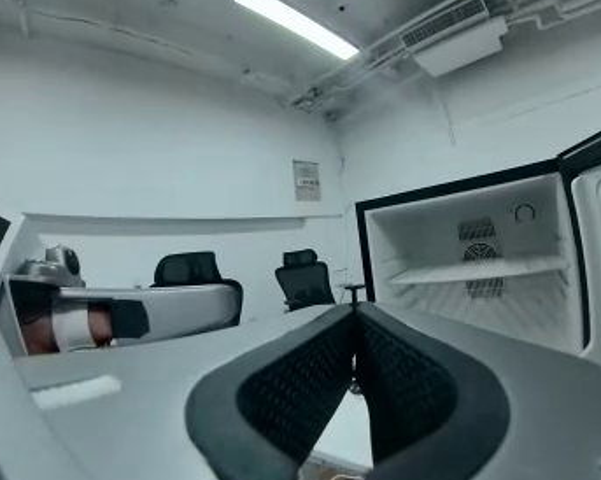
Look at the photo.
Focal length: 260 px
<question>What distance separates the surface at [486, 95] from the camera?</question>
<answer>The camera is separated from the surface at [486, 95] by 213 centimeters.</answer>
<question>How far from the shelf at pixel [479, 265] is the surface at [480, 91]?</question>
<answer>Straight-line distance, the surface at [480, 91] to the shelf at pixel [479, 265]: 279 centimeters.</answer>
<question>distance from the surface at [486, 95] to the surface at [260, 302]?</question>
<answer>The surface at [486, 95] and the surface at [260, 302] sit about 350 centimeters from each other.</answer>
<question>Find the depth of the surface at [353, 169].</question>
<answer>From the lens, the surface at [353, 169] is about 384 centimeters away.</answer>
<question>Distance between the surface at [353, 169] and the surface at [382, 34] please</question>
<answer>Taking depth into account, the surface at [353, 169] and the surface at [382, 34] are 197 centimeters apart.</answer>
